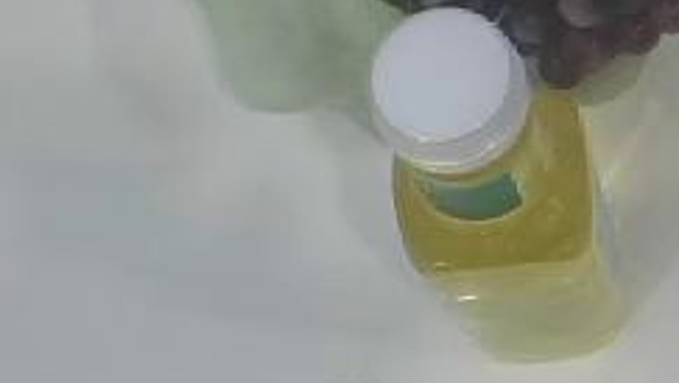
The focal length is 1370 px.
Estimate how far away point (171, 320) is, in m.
0.560
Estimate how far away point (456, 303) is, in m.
0.452
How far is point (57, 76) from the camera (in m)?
0.613
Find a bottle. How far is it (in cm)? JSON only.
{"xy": [493, 177], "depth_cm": 37.5}
